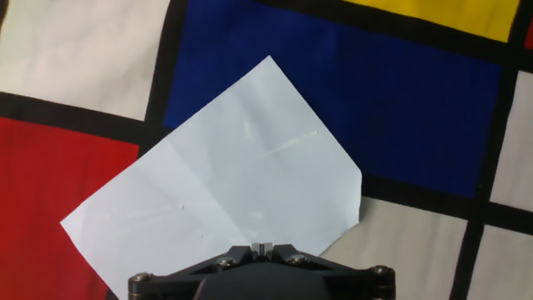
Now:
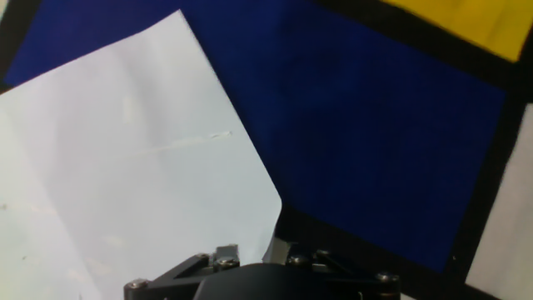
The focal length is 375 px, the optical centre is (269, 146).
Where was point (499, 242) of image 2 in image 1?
[509, 170]
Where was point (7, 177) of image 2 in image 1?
[183, 187]
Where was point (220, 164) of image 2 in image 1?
[314, 153]
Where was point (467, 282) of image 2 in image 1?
[491, 200]
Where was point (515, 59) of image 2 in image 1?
[506, 40]
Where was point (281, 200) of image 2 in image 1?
[359, 169]
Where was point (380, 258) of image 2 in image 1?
[430, 195]
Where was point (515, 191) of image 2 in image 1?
[517, 134]
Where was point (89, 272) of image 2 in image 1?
[247, 236]
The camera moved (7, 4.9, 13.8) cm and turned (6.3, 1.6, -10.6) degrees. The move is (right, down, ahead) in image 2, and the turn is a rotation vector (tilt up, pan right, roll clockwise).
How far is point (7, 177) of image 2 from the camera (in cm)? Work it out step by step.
Same point in image 1: (183, 187)
Lens distortion: small
With the camera's turn undone = (183, 187) rotated by (-6.3, -1.6, 10.6) degrees = (160, 212)
Shift in x = 160 - 7 = 153 px
Pixels from centre = 160 - 269 = -109 px
Depth = (focal length * move right - pixels from centre * move ahead) / shift = (375 * 7 - (-109) * 13.8) / 153 = (2625 - (-1504.2)) / 153 = 4129.2 / 153 = 27.0 cm
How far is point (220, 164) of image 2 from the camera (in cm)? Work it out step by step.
Same point in image 1: (314, 153)
Lens distortion: small
With the camera's turn undone = (314, 153) rotated by (-6.3, -1.6, 10.6) degrees = (298, 201)
Shift in x = 298 - 220 = 78 px
Pixels from centre = 298 - 269 = 29 px
Depth = (focal length * move right - pixels from centre * move ahead) / shift = (375 * 7 - 29 * 13.8) / 78 = (2625 - 400.2) / 78 = 2224.8 / 78 = 28.5 cm
